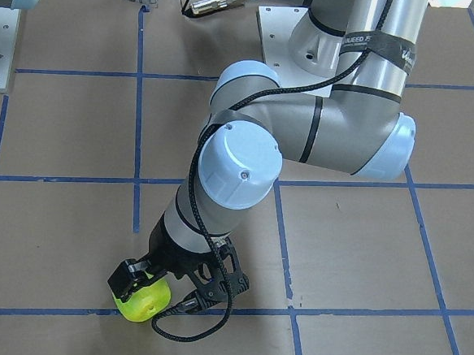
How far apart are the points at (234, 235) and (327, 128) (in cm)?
35.8
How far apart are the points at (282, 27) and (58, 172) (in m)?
0.553
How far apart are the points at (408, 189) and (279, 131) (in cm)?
48.9
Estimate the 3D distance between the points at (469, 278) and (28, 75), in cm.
85.4
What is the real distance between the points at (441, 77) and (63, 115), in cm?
74.3
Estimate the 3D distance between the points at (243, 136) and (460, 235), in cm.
59.0
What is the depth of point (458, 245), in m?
0.939
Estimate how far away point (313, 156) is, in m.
0.616
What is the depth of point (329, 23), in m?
1.011
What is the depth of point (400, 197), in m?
0.981
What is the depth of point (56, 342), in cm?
82.5
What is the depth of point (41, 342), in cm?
82.2
